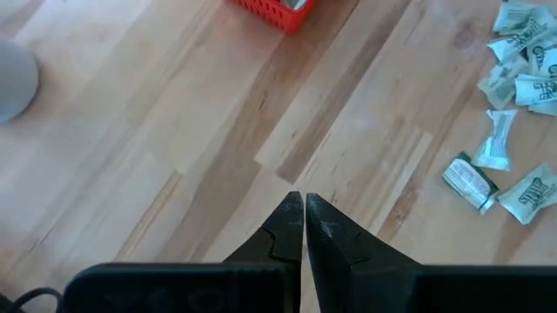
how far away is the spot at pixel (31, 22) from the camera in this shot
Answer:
0.280 meters
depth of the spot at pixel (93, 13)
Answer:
0.282 meters
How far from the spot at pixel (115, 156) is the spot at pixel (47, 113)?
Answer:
0.080 meters
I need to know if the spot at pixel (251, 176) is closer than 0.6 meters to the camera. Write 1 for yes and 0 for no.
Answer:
1
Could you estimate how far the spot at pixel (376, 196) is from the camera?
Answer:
0.261 meters
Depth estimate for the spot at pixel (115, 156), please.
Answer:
0.263 meters
